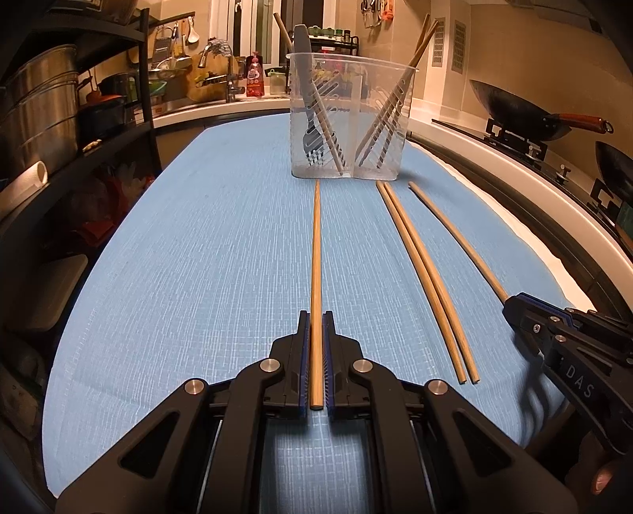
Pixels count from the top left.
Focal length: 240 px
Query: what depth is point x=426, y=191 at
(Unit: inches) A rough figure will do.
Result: approximately 11 inches
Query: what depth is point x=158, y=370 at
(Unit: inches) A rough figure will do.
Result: approximately 4 inches
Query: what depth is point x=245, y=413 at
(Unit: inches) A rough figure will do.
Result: approximately 2 inches
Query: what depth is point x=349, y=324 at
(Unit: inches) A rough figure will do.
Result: approximately 5 inches
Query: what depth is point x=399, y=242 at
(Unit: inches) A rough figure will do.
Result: approximately 8 inches
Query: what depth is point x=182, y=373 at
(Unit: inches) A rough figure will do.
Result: approximately 4 inches
